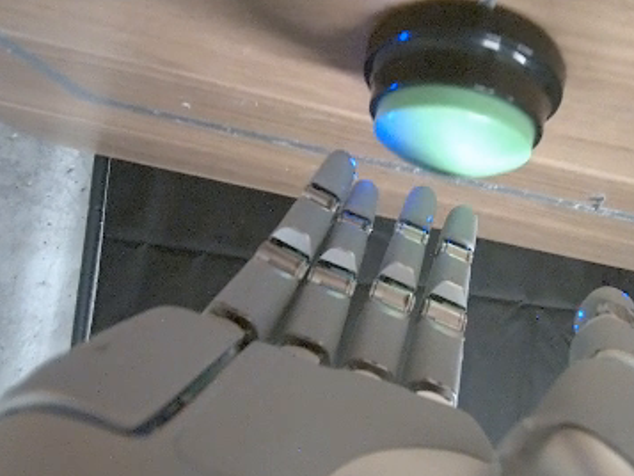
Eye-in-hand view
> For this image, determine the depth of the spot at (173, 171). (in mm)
613
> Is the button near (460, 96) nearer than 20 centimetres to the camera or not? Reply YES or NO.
YES
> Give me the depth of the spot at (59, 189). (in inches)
26.0
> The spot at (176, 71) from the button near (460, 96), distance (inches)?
7.5
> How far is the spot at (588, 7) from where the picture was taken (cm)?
12.0
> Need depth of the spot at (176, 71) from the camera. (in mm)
268
